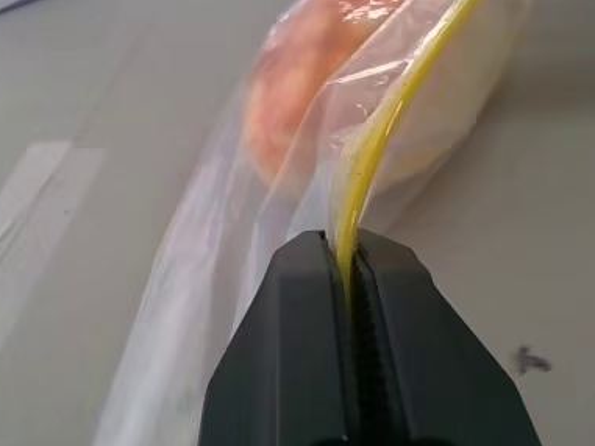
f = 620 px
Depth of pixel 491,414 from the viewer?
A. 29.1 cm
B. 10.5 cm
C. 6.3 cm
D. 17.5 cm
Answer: C
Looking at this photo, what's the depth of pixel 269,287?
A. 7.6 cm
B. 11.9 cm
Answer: A
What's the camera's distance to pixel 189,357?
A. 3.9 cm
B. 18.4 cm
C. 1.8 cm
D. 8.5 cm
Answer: B
